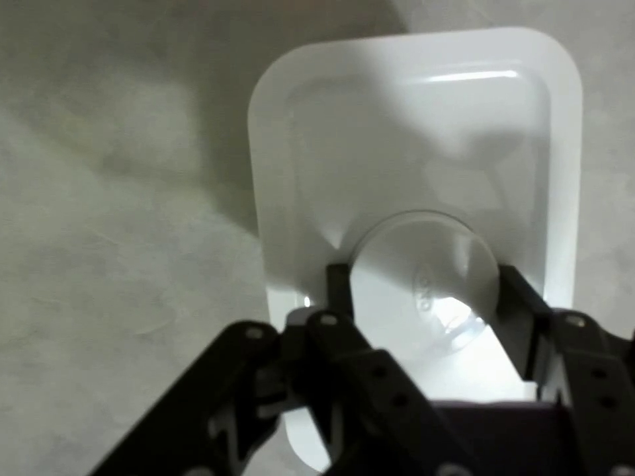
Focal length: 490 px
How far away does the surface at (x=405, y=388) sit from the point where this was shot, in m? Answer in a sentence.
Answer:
From the lens, the surface at (x=405, y=388) is about 0.090 m away.
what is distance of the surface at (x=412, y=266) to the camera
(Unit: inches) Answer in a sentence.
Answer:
The surface at (x=412, y=266) lies at roughly 6.1 in from the camera.
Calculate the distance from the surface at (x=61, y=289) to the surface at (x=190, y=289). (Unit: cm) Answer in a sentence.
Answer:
A straight line from the surface at (x=61, y=289) to the surface at (x=190, y=289) would be 8.7 cm long.
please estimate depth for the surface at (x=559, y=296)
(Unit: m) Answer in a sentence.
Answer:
The estimated depth of the surface at (x=559, y=296) from the camera is 0.167 m.
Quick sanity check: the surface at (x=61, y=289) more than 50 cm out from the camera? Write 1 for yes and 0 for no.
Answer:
0
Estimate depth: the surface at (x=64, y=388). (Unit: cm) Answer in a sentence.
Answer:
Measured from the camera, the surface at (x=64, y=388) is 36.0 cm away.
